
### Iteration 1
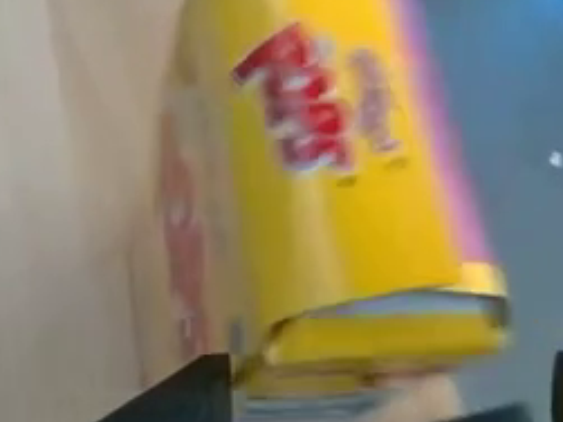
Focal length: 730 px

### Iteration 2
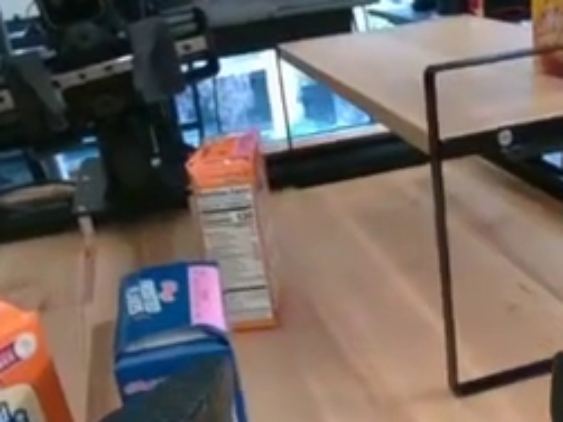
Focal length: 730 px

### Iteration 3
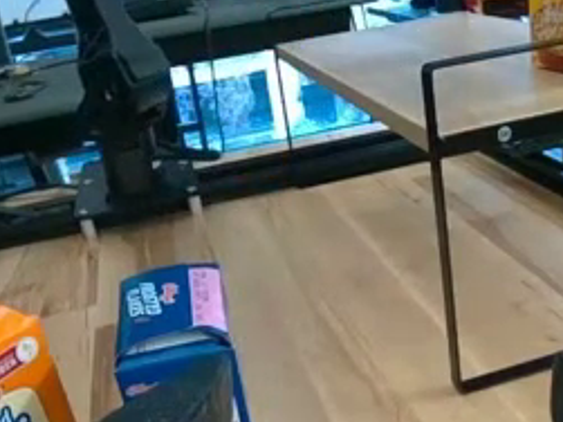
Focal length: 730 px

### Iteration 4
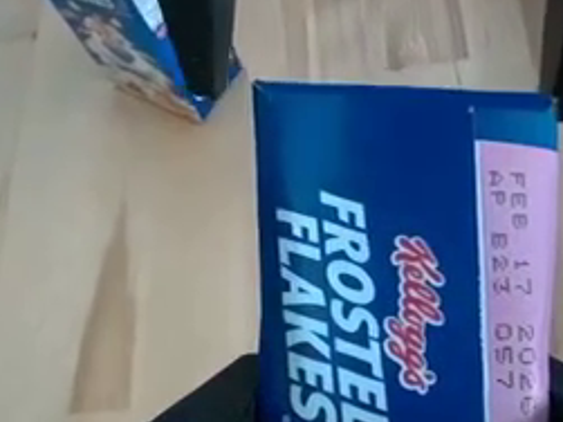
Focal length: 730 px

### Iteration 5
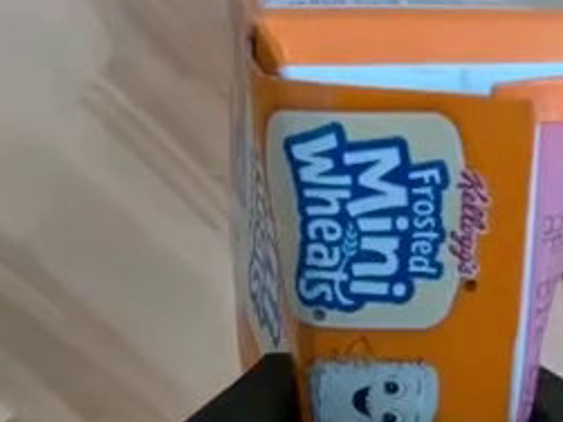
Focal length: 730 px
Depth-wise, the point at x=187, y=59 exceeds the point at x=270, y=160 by 16.0 cm.
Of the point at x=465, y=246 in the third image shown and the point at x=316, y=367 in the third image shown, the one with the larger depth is the point at x=465, y=246 in the third image shown.
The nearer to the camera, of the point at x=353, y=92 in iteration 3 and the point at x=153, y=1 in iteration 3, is the point at x=353, y=92 in iteration 3.
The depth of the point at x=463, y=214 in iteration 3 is 64.0 cm.
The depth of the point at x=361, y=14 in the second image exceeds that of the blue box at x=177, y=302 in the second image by 90.6 cm.
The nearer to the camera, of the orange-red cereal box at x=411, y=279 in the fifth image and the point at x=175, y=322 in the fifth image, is the orange-red cereal box at x=411, y=279 in the fifth image.
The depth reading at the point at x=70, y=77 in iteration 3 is 127.4 cm.
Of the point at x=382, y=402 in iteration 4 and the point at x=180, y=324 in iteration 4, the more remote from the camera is the point at x=180, y=324 in iteration 4.
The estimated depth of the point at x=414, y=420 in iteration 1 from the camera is 22.3 cm.
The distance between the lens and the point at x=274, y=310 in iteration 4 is 9.2 cm.
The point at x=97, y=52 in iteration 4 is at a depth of 41.4 cm.
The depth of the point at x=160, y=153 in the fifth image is 24.6 cm.
